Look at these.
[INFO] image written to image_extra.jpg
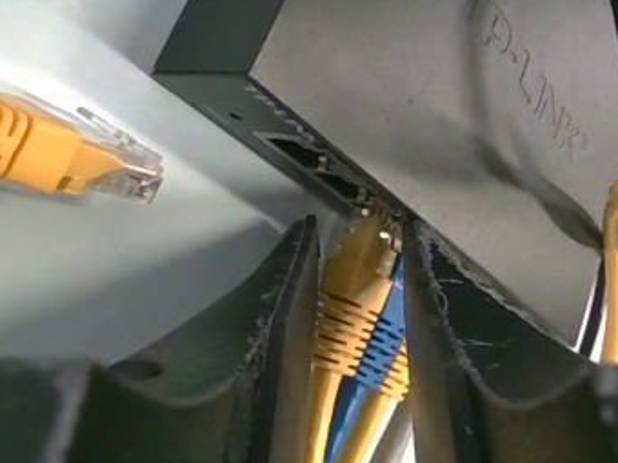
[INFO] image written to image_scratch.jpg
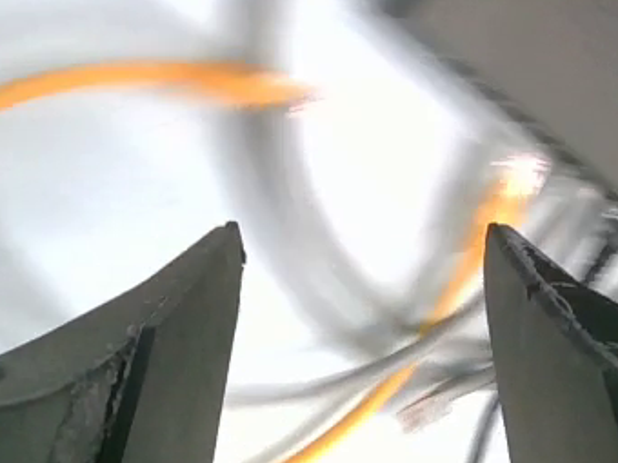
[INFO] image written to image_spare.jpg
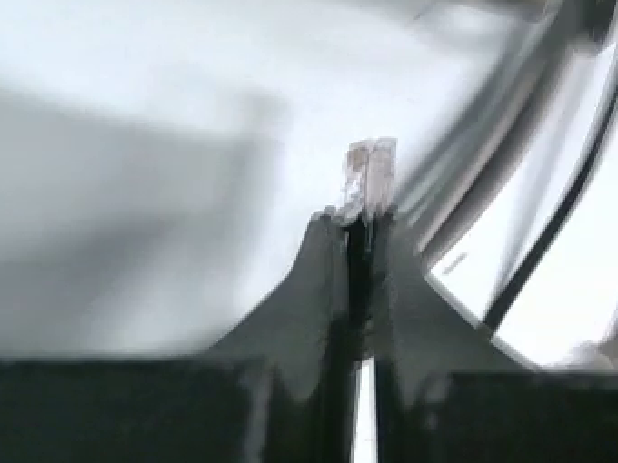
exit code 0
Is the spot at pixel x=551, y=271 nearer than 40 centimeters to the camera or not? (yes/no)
Yes.
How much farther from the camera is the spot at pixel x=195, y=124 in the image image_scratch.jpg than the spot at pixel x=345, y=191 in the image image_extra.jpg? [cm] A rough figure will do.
8 centimeters.
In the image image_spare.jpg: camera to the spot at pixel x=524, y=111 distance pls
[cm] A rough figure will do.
Roughly 22 centimeters.
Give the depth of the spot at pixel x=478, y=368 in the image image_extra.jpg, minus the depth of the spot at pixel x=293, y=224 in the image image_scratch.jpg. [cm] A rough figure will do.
-17 centimeters.
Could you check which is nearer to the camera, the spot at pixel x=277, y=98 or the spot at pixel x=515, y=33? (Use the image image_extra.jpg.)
The spot at pixel x=277, y=98.
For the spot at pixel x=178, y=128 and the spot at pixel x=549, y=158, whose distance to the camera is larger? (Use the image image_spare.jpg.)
The spot at pixel x=549, y=158.
